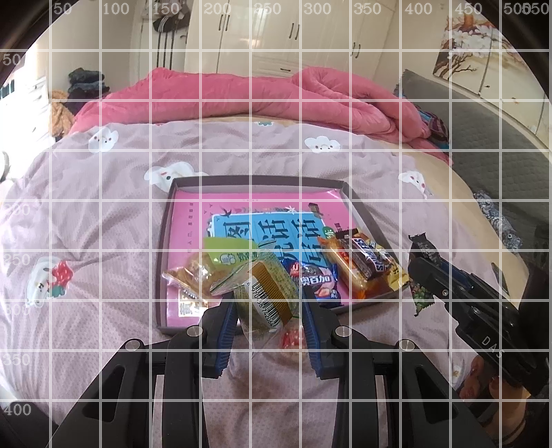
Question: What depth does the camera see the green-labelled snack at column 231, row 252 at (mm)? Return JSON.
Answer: {"result_mm": 213}

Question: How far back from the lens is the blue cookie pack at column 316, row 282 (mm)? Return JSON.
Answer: {"result_mm": 222}

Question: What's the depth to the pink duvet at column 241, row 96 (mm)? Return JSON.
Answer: {"result_mm": 594}

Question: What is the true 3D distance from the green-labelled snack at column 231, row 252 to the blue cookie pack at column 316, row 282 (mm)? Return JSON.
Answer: {"result_mm": 95}

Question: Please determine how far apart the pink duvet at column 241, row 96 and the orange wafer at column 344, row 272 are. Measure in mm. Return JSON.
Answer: {"result_mm": 644}

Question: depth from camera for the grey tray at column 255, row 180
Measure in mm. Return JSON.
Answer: {"result_mm": 336}

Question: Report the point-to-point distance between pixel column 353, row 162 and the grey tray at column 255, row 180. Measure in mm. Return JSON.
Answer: {"result_mm": 269}

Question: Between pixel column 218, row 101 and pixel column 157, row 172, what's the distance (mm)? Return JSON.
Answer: {"result_mm": 401}

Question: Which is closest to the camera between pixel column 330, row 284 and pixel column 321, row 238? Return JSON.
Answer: {"result": "pixel column 330, row 284"}

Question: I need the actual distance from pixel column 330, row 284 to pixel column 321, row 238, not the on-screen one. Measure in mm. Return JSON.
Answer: {"result_mm": 76}

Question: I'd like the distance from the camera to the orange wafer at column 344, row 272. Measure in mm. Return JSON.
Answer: {"result_mm": 247}

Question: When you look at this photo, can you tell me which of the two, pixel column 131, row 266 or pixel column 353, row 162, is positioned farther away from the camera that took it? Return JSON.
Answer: {"result": "pixel column 353, row 162"}

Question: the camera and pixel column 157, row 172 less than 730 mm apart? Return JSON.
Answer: {"result": true}

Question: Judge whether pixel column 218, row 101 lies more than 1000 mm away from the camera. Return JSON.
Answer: {"result": false}

